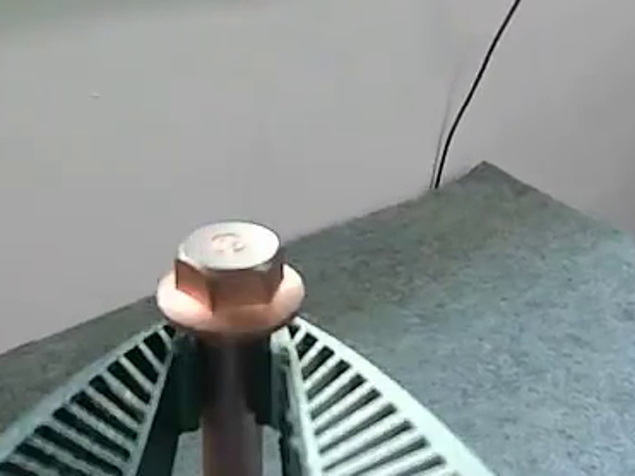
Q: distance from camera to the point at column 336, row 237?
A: Approximately 642 millimetres.
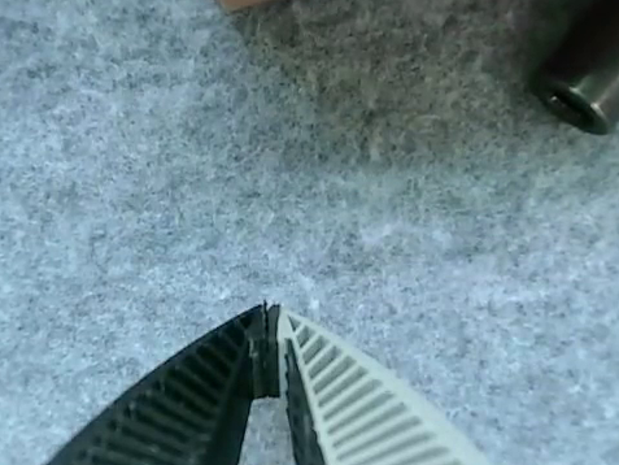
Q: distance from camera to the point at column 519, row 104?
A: Approximately 119 millimetres.
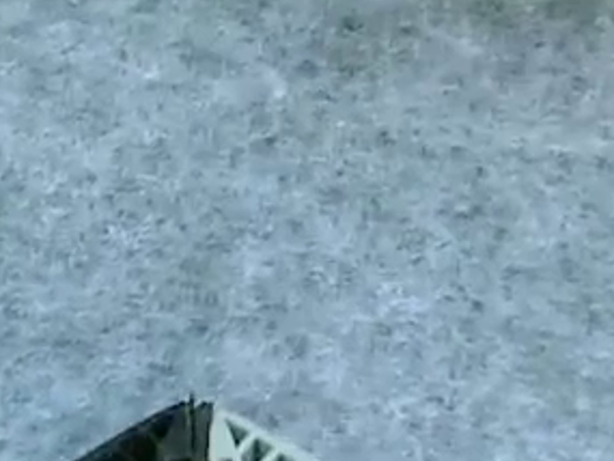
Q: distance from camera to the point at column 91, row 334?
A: Approximately 140 millimetres.
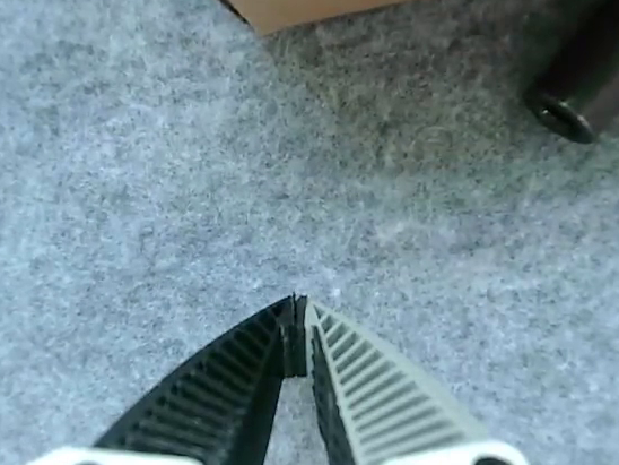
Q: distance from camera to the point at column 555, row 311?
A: Approximately 120 millimetres.
